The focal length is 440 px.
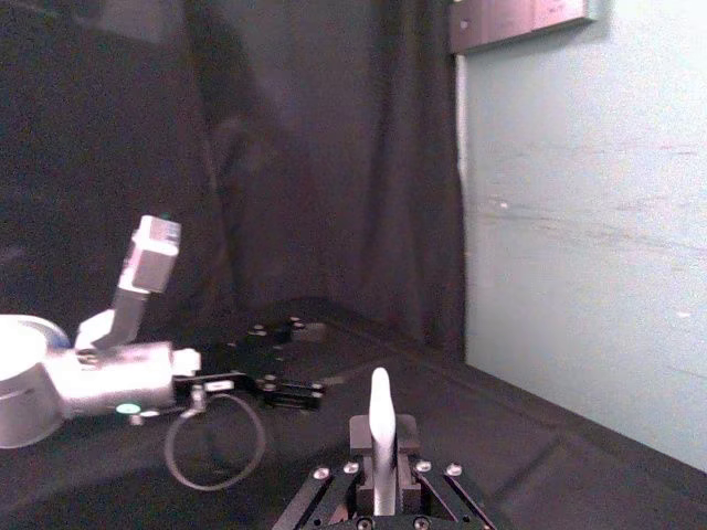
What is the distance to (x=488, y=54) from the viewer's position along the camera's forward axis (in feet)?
2.71

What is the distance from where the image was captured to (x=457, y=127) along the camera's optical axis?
89.7 cm

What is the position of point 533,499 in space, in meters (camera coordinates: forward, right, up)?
(0.387, 0.162, -0.210)

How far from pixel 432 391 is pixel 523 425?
0.384 feet

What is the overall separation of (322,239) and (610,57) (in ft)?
1.93

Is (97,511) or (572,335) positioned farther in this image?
(572,335)

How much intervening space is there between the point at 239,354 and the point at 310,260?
0.52m

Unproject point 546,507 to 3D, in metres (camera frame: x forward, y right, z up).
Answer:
(0.379, 0.170, -0.213)

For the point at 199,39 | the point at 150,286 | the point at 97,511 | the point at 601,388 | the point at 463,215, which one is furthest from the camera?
the point at 463,215

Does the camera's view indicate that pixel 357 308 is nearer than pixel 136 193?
No

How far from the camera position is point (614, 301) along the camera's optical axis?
0.73m

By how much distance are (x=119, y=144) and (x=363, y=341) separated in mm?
516

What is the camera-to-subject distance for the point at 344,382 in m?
0.59

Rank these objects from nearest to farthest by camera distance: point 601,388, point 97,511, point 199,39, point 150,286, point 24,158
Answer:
point 150,286 → point 97,511 → point 24,158 → point 199,39 → point 601,388

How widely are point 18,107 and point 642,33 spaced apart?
0.92 meters

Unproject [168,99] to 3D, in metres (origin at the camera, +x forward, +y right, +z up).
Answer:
(0.723, -0.309, 0.278)

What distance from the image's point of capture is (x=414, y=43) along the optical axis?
2.770 ft

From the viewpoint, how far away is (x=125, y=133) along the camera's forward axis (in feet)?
2.33

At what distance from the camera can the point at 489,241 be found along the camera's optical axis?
0.91m

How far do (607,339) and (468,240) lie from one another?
0.33 metres

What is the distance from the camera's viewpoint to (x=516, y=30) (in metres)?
0.73

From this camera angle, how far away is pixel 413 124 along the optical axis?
2.897 ft

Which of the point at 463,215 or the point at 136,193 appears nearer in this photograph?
the point at 136,193
